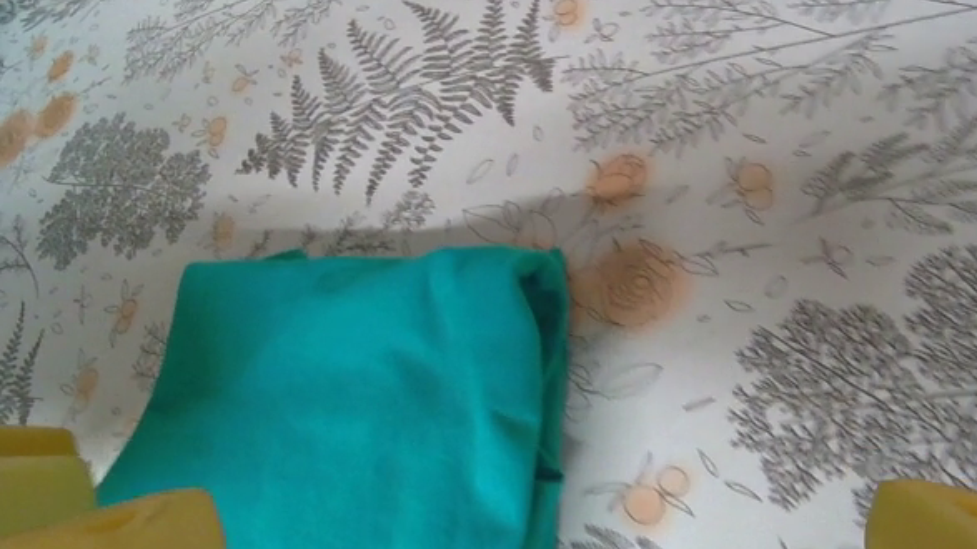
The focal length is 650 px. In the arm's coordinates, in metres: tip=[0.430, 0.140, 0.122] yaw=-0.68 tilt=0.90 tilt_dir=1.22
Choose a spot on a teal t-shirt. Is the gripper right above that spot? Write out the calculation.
Teal t-shirt: at (350, 436)
Going straight down, the gripper lands at: (681, 527)
Offset right in the picture ~ -0.088 m
Offset up in the picture ~ 0.026 m
Picture right, in the arm's axes = (cos(yaw), sin(yaw)) = (cos(-0.68), sin(-0.68)) = (0.778, -0.629)
Picture up, in the arm's axes = (-sin(yaw), cos(yaw)) = (0.629, 0.778)
Move = offset right * picture right + offset up * picture up = -0.088 * (0.778, -0.629) + 0.026 * (0.629, 0.778) = (-0.052, 0.076) m
New position = tip + move = (0.430, 0.140) + (-0.052, 0.076) = (0.378, 0.216) m
Distance to move = sqrt((-0.052)**2 + 0.076**2) = 0.092 m
Lined up (within 0.02 m)? 0.092 >= 0.02, so no
